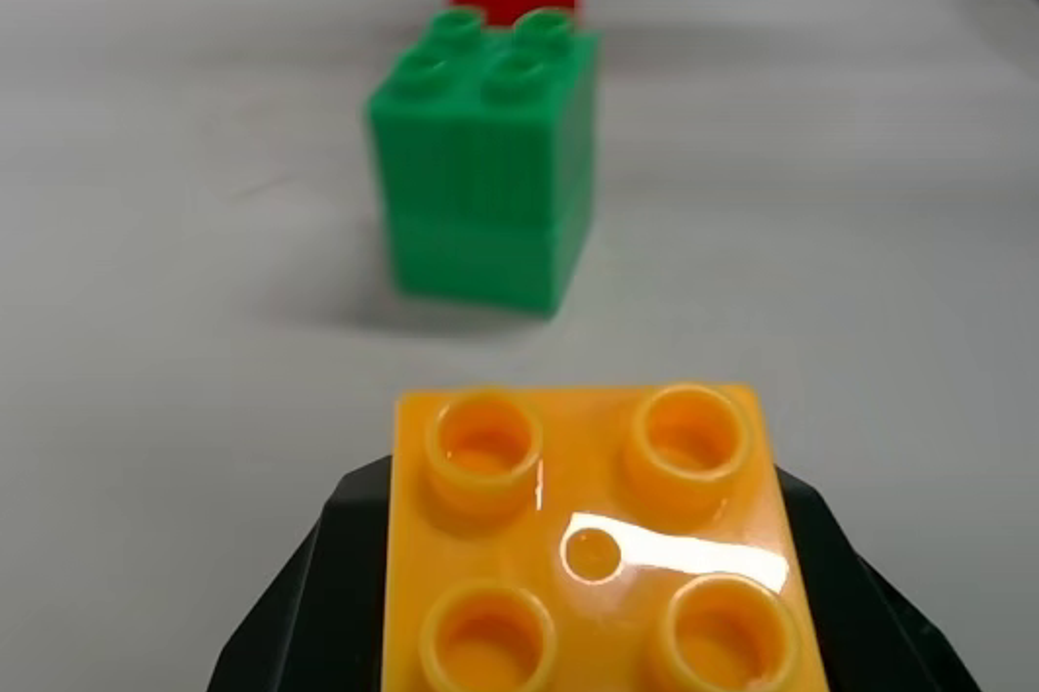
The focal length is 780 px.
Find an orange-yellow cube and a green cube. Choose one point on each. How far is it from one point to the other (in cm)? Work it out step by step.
Orange-yellow cube: pixel (602, 597), depth ≈ 6.3 cm
Green cube: pixel (485, 159), depth ≈ 13.2 cm
Offset across the image ≈ 6.1 cm
Depth offset = 13.2 − 6.3 = 6.9 cm
Total distance = √(offset across the image² + depth offset²) = √(6.1² + 6.9²) = 9.2 cm
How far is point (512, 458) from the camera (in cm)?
7.2
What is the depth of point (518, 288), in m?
0.151
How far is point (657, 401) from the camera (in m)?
0.070
